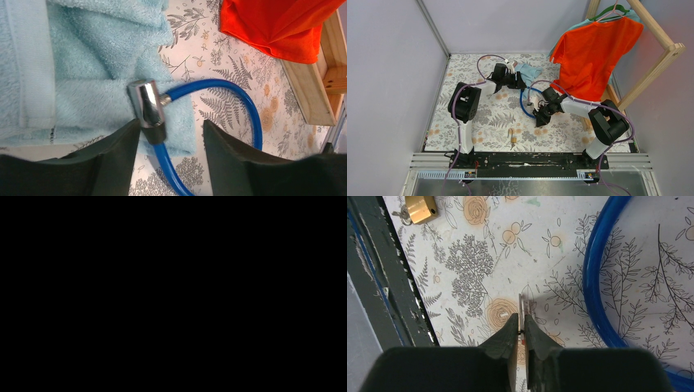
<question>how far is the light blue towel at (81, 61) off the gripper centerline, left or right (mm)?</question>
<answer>left 74 mm</answer>
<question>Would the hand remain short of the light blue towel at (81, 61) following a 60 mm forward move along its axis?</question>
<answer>no</answer>
